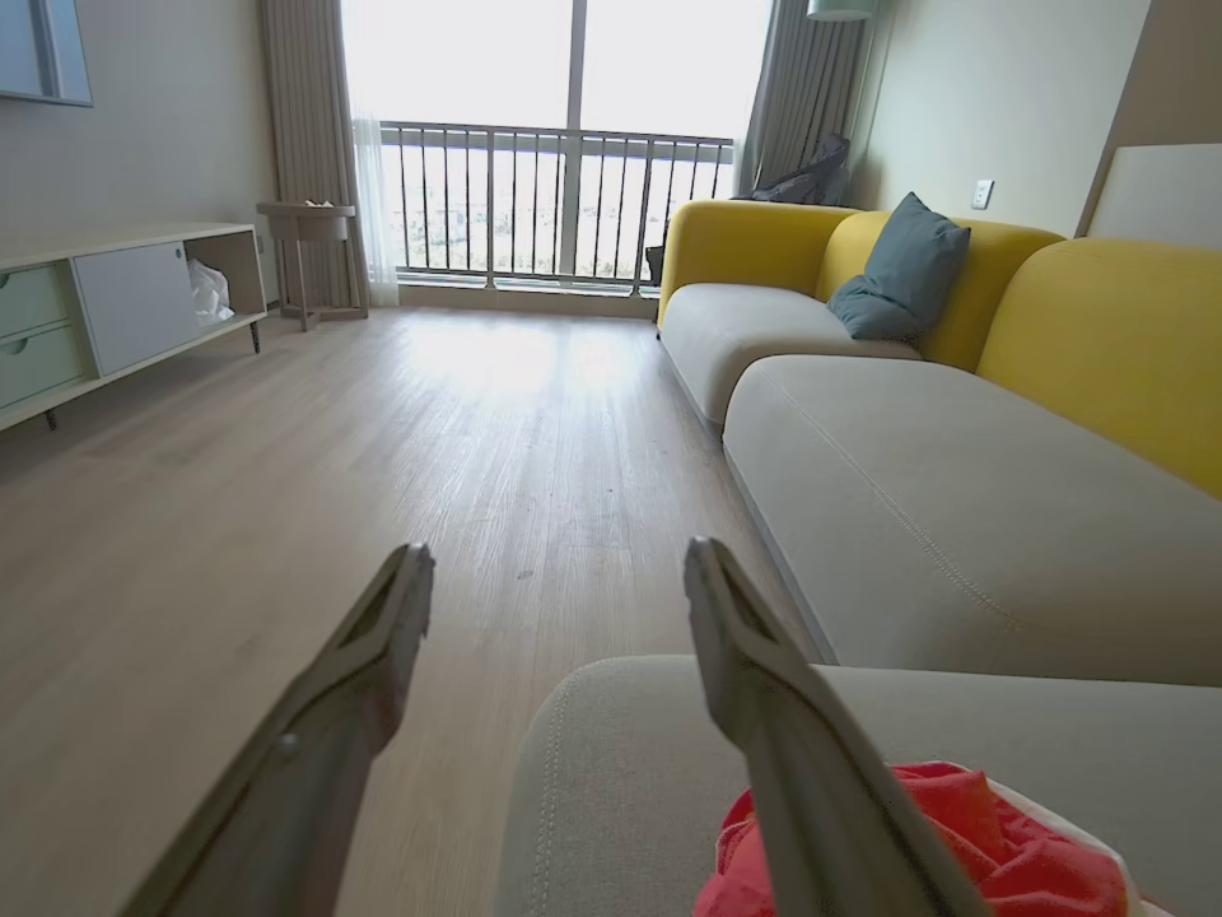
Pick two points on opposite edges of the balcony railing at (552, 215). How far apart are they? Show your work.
Actual span ≈ 73.5 cm
Opposite edges: (549, 280), (558, 129)
Span in the image = √((558 − 549)² + (280 − 129)²) = 151 px
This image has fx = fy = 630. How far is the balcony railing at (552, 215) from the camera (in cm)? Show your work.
Depth = focal length × actual span / span in the image = 630 × 73.5 / 151 = 306.7 cm
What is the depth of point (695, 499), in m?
1.490
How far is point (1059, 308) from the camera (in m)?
1.151
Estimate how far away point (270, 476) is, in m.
1.543
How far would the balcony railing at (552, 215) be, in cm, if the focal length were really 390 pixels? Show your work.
Depth = focal length × actual span / span in the image = 390 × 73.5 / 151 = 189.8 cm
